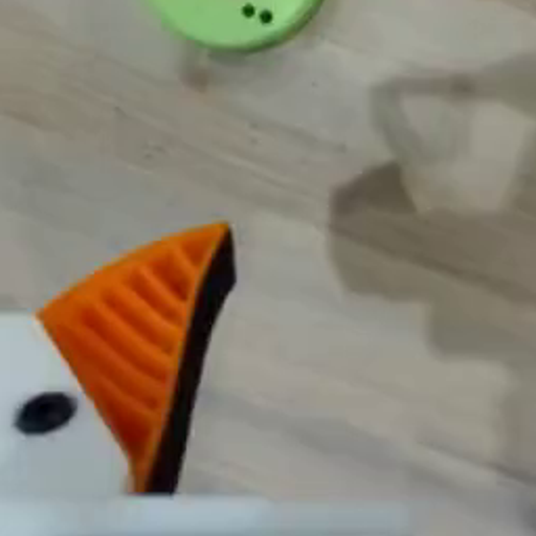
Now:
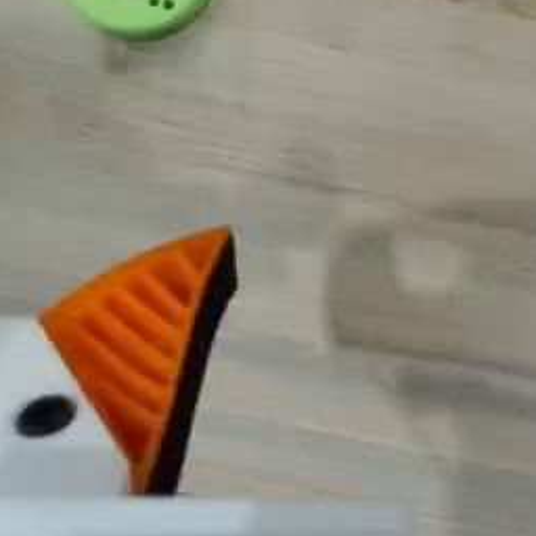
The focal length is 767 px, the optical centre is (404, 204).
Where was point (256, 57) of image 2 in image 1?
[367, 90]
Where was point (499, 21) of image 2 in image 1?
out of view
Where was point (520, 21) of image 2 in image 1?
out of view
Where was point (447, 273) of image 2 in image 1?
out of view
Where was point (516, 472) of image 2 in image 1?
out of view
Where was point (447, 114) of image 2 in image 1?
out of view
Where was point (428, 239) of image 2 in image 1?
out of view
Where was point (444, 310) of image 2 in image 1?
out of view
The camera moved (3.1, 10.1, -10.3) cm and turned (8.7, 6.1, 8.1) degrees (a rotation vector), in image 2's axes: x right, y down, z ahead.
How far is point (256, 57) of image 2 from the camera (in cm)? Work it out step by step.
Same point in image 1: (367, 90)
Lens distortion: small
Corrected for the turn = (367, 90) rotated by (-8.7, -6.1, -8.1) degrees = (278, 219)
Disparity in y = 219 - 57 = 162 px
Pixels from centre = 219 - 204 = 15 px
Depth = (focal length * move down - pixels from centre * move ahead) / disparity = (767 * 10.1 - 15 * (-10.3)) / 162 = (7746.7 - (-154.5)) / 162 = 7901.2 / 162 = 48.8 cm
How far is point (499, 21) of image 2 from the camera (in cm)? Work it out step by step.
Same point in image 1: out of view, so can't triangulate
Depth ~ 49.3 cm
